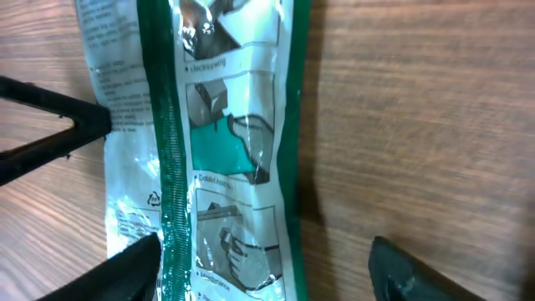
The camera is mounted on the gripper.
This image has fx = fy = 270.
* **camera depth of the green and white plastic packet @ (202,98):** 104 mm
